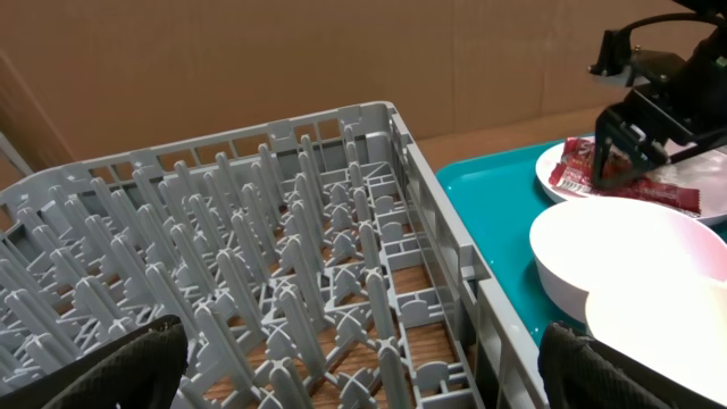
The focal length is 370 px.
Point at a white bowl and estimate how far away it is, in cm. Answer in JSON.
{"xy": [607, 240], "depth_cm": 29.9}
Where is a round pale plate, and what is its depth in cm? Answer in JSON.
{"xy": [551, 159], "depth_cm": 43.4}
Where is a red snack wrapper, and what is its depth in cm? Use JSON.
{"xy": [569, 176], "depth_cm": 39.0}
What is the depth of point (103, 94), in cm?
53.6
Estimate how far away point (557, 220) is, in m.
0.30
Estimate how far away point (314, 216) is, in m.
0.39
